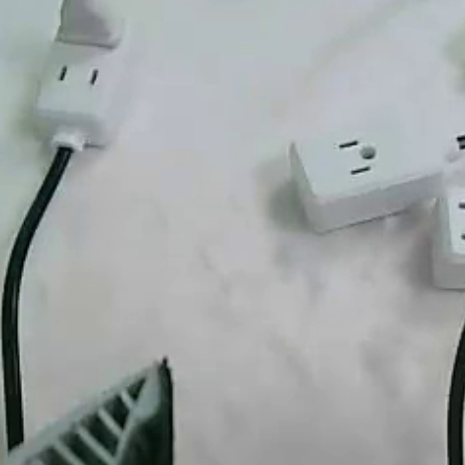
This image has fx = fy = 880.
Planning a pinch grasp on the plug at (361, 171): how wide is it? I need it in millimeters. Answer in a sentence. Side to side, the width of the plug at (361, 171) is about 33 mm.
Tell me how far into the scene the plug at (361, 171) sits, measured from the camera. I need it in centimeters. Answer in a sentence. The camera is separated from the plug at (361, 171) by 30.6 cm.
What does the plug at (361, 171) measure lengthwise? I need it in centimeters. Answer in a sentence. At its longest, the plug at (361, 171) measures roughly 5.6 cm.
